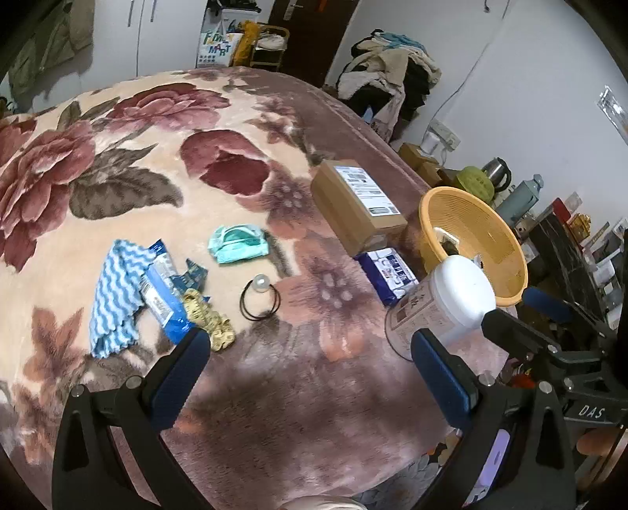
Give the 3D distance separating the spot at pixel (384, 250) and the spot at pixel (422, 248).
78 millimeters

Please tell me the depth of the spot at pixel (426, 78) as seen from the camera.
1157 millimeters

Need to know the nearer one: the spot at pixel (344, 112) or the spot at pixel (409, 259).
the spot at pixel (409, 259)

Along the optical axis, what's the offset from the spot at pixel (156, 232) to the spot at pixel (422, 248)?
102 millimeters

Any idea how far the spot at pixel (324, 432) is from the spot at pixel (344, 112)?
884 millimeters

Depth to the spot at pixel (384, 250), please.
406 millimeters

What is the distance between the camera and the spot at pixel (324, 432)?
235 millimeters

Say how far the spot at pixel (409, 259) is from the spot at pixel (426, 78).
1549 millimeters

